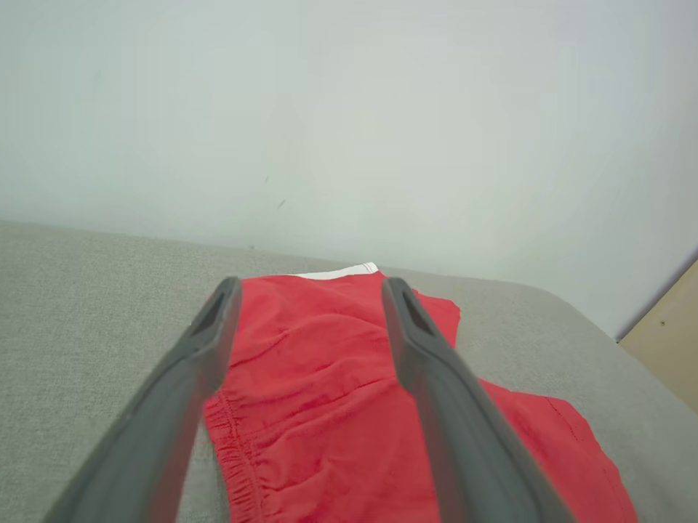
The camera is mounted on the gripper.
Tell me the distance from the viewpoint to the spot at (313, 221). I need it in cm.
I'd say 60.3 cm.
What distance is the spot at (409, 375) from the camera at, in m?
0.084 m.
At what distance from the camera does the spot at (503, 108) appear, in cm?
Looks like 60.4 cm.
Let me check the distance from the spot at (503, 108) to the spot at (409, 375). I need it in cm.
That's roughly 63.4 cm.
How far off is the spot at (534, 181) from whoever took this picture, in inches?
I'd say 28.3 in.
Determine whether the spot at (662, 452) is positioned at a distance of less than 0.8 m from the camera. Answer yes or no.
Yes
